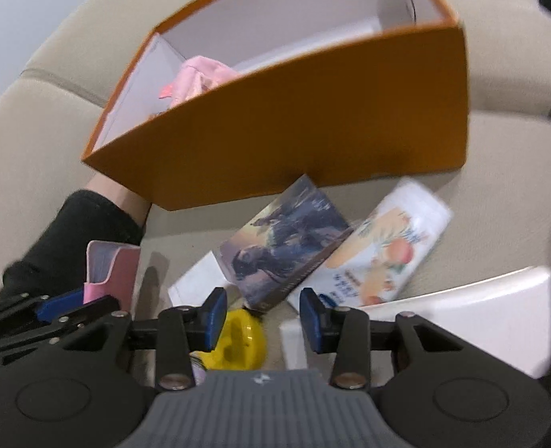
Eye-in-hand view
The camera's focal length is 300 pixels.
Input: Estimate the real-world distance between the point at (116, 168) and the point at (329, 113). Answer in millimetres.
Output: The actual distance between the point at (116, 168) and the point at (329, 113) is close to 185 millimetres.
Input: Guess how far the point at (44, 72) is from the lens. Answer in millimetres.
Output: Measured from the camera, the point at (44, 72) is 330 millimetres away.
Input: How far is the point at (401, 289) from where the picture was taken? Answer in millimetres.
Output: The point at (401, 289) sits 164 millimetres from the camera.
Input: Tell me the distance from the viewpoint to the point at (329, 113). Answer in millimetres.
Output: The z-distance from the camera to the point at (329, 113) is 148 millimetres.
